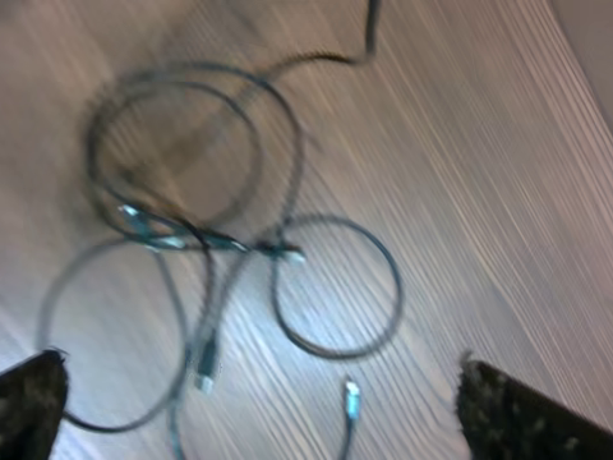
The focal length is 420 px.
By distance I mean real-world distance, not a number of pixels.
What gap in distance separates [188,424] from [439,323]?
0.784 ft

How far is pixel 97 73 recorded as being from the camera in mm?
329

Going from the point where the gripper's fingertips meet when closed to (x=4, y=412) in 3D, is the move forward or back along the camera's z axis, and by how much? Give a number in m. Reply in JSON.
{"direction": "back", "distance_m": 0.026}

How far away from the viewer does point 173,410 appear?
34.1 cm

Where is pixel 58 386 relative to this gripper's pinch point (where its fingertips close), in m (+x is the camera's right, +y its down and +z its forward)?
(-0.045, 0.001, -0.008)

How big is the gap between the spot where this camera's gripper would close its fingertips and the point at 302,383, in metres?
0.286

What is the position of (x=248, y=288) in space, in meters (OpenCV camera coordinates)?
(-0.051, 0.050, 0.354)

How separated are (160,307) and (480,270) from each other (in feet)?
0.949

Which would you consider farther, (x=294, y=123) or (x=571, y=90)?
(x=571, y=90)

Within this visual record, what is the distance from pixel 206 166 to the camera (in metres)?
0.347

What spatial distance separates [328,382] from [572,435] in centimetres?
32.0

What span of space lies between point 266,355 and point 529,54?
1.209 feet

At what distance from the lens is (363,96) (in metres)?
0.374

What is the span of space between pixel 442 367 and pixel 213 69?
13.12 inches

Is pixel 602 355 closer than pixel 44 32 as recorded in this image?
No

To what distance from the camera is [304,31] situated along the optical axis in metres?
0.364

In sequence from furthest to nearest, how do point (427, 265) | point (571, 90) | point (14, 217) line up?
point (571, 90)
point (427, 265)
point (14, 217)

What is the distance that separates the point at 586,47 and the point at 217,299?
0.403m

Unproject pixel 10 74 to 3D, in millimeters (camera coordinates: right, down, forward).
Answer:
(-241, -127, 315)

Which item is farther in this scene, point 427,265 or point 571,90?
point 571,90

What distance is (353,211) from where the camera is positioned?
372mm

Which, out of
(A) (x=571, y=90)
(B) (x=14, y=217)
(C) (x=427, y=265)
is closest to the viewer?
(B) (x=14, y=217)

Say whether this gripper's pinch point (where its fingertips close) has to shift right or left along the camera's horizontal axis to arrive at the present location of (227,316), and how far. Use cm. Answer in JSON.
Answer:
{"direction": "left", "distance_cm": 5.8}

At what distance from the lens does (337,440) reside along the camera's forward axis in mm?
369

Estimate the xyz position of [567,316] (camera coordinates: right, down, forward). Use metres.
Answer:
(0.246, 0.082, 0.414)

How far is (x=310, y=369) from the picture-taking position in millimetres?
364

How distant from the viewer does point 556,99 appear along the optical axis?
1.350 ft
